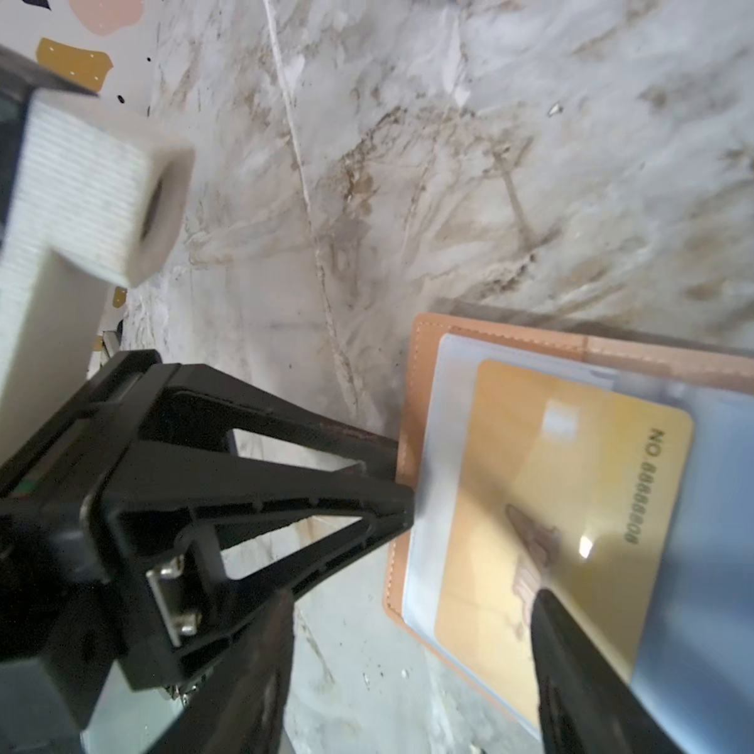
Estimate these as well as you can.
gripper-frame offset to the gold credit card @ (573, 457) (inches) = right: 1.6, up: 0.9, forward: 1.0
